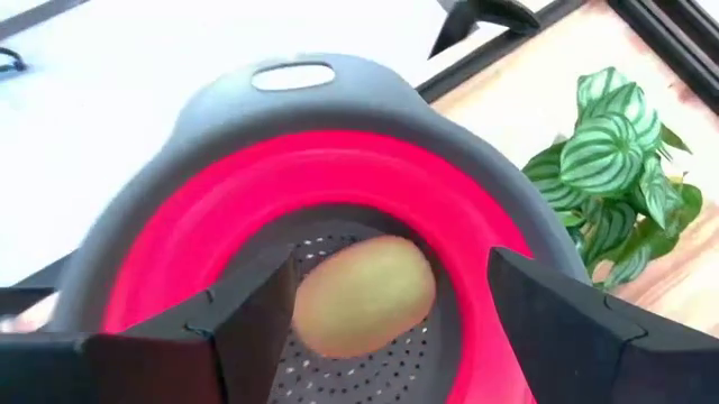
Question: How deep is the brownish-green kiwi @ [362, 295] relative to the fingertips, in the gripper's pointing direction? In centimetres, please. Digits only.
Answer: 4.3

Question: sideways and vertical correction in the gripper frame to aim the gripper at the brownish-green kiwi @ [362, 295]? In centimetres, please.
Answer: 1.0 to the left, 3.9 down

